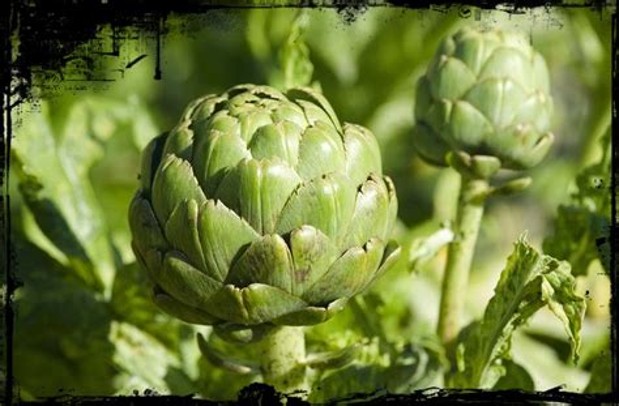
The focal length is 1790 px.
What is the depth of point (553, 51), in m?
1.280
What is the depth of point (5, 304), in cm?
91.3
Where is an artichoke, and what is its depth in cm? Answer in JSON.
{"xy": [263, 213], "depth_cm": 78.5}
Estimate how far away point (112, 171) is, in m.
1.260
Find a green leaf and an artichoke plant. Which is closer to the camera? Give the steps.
Green leaf: pixel (68, 176), depth: about 104.8 cm
Artichoke plant: pixel (481, 135), depth: about 90.2 cm
Comparison: 90.2 < 104.8
Answer: artichoke plant
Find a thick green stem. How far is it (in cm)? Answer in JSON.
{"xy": [460, 257], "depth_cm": 94.8}
